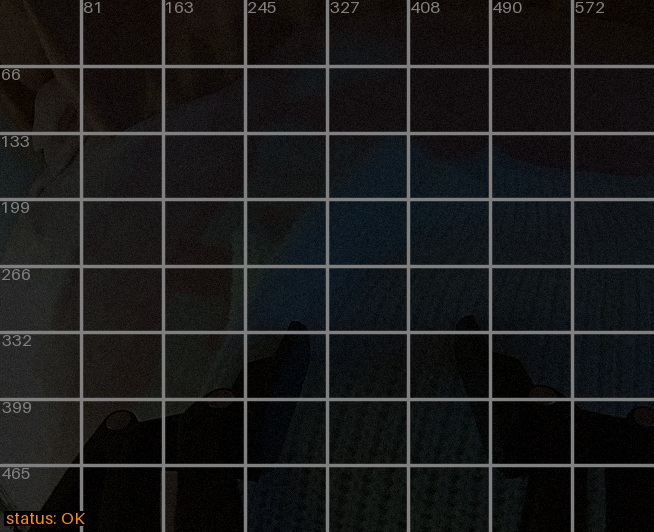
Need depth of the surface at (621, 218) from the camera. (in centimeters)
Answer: 12.8
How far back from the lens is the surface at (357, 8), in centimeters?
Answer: 26.7
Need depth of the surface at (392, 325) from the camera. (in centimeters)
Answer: 12.7
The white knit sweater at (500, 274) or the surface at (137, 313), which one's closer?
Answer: white knit sweater at (500, 274)
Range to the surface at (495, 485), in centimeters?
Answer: 8.4
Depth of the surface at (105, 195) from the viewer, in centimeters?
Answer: 29.2
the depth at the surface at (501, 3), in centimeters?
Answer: 24.0
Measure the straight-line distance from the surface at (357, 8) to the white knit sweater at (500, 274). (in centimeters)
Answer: 27.4
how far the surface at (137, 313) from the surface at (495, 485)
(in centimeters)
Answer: 21.7
